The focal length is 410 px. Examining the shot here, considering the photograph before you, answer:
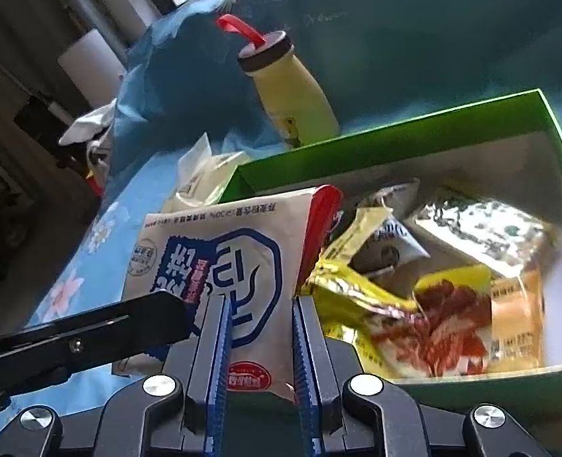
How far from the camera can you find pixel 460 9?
0.36 meters

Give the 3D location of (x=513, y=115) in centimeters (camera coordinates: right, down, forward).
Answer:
(16.9, -7.9, 25.4)

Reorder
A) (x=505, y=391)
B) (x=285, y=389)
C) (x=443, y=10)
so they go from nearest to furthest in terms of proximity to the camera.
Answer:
(x=285, y=389), (x=505, y=391), (x=443, y=10)

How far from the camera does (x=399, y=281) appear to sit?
262 mm

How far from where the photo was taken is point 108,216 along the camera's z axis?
61.7 cm

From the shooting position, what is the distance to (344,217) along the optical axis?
0.971 feet

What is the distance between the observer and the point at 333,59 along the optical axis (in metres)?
0.48

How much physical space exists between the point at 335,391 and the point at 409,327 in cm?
13.7

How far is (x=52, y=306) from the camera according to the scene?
499 mm

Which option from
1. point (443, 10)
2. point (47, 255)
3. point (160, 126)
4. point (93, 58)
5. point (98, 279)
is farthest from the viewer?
point (47, 255)

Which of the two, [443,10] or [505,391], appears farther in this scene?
[443,10]

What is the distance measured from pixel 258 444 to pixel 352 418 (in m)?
0.20

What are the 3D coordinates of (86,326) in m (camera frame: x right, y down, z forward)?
(-0.061, 0.032, 0.116)

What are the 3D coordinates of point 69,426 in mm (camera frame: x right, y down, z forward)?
(-42, 41, 69)

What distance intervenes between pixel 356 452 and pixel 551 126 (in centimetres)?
25.1

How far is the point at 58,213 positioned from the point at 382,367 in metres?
2.34

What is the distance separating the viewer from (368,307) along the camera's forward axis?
0.22 metres

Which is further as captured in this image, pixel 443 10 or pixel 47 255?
pixel 47 255

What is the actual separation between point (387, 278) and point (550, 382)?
0.442ft

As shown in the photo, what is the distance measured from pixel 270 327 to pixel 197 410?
0.158ft

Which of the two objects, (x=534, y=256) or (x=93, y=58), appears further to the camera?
(x=93, y=58)

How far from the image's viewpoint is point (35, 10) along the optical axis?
1.13 metres

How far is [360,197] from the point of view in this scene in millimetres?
331
